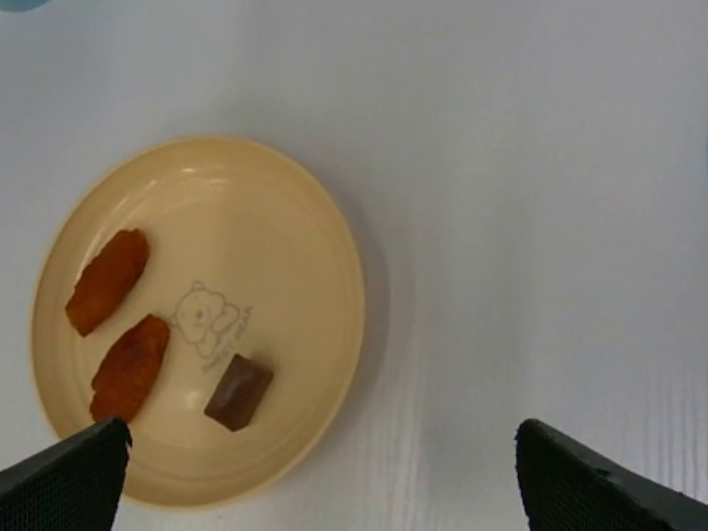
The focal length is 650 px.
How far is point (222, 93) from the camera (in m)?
0.380
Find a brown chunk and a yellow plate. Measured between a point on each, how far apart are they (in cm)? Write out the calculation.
Brown chunk: at (110, 275), depth ≈ 36.4 cm
Yellow plate: at (253, 273), depth ≈ 35.2 cm
Gap across the image ≈ 8.3 cm
Depth gap = 36.4 - 35.2 = 1.2 cm
Total distance = √(gap across the image² + depth gap²) = √(8.3² + 1.2²) = 8.4 cm
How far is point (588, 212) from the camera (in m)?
0.307
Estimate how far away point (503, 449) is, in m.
0.305
